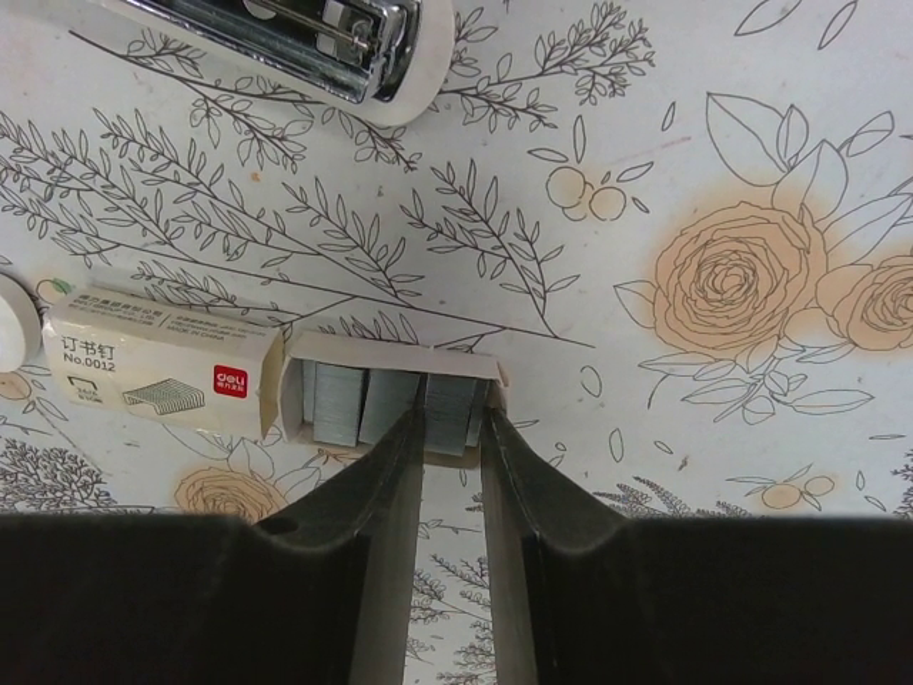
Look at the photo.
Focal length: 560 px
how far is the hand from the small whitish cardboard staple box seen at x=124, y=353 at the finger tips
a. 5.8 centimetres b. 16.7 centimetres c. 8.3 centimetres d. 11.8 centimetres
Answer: c
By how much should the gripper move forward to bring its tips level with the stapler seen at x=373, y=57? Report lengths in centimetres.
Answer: 2.1 centimetres
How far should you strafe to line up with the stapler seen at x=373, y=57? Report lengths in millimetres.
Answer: left: 14 millimetres
